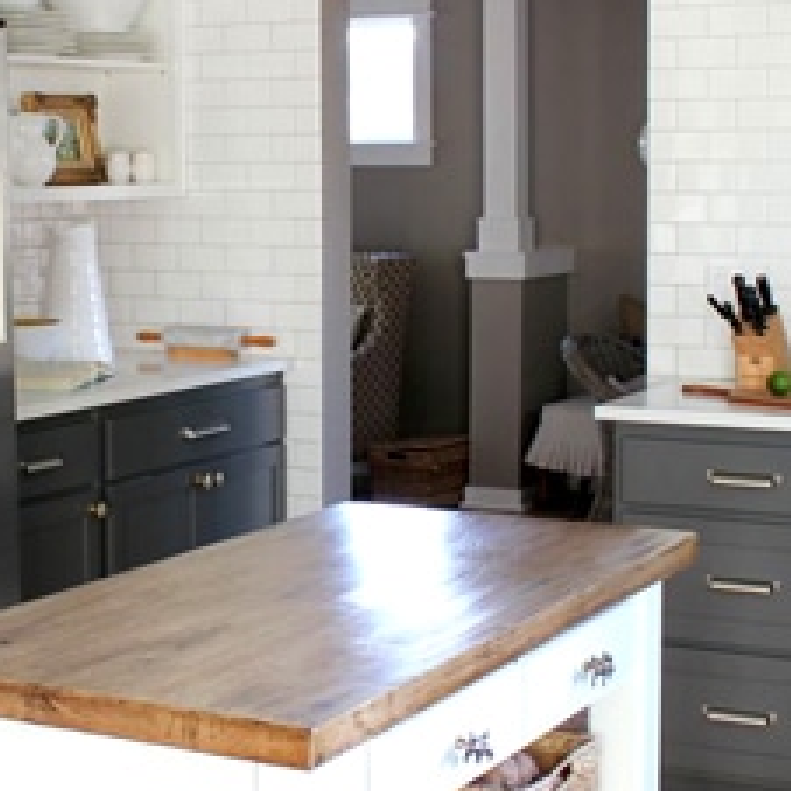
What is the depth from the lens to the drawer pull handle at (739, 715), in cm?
485.0
